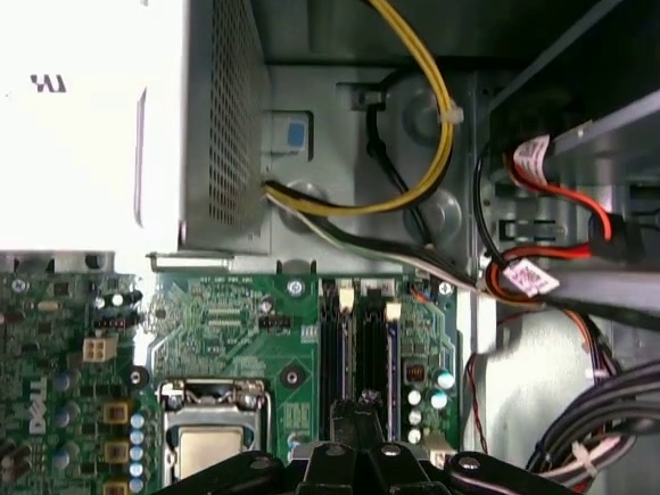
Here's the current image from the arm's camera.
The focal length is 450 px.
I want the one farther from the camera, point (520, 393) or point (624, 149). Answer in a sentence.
Point (520, 393) is further away.
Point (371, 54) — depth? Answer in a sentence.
It's 22.1 cm away.
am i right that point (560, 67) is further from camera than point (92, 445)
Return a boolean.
false
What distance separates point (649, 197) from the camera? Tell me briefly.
Depth: 23.3 cm.
